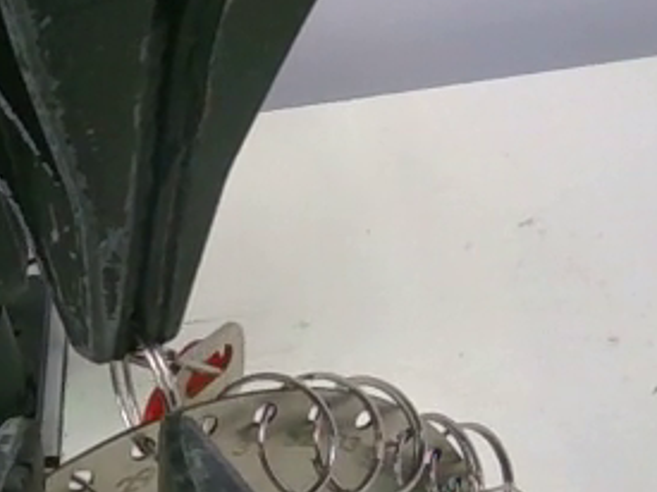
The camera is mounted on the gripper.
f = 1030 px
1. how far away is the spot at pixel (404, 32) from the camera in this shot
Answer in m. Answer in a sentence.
The depth of the spot at pixel (404, 32) is 0.774 m.
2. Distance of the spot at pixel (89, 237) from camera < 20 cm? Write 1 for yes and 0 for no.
1
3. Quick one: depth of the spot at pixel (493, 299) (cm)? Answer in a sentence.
The camera sees the spot at pixel (493, 299) at a depth of 54.6 cm.
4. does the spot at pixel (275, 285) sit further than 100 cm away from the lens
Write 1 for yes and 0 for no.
0
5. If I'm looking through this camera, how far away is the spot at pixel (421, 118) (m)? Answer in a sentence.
The spot at pixel (421, 118) has a depth from the camera of 0.691 m.
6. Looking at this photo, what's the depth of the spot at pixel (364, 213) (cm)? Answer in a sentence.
In camera coordinates, the spot at pixel (364, 213) has a depth of 61.1 cm.
